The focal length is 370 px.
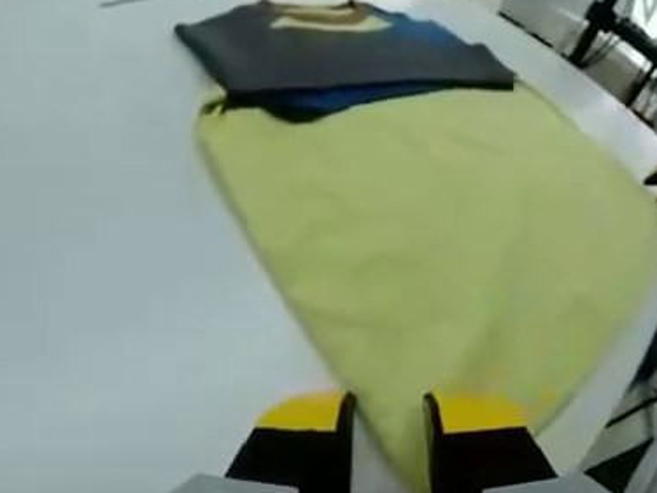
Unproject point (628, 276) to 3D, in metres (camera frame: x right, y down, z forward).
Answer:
(0.204, 0.022, 0.196)

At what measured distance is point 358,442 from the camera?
12.1 centimetres

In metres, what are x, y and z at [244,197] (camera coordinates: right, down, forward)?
(-0.042, -0.024, 0.180)

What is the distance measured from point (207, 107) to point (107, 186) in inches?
3.11

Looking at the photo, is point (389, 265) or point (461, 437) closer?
point (461, 437)

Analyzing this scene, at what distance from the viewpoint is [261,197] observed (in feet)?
0.597

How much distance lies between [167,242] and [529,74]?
0.470 m

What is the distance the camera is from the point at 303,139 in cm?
21.5

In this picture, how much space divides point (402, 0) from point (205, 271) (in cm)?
54.5

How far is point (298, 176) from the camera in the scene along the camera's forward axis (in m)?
0.195

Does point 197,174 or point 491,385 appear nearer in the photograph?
point 491,385

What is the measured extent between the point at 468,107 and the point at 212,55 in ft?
0.704

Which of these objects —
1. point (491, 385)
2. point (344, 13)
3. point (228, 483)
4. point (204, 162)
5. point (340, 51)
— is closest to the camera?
point (228, 483)

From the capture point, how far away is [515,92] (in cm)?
33.8

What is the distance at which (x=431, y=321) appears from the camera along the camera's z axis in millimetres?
155

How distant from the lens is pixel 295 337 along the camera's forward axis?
143 mm

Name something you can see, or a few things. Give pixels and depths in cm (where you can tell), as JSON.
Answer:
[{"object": "white table", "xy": [21, 264]}, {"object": "yellow cloth", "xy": [445, 235], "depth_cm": 18.8}]

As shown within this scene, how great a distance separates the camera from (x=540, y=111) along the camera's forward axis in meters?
0.323
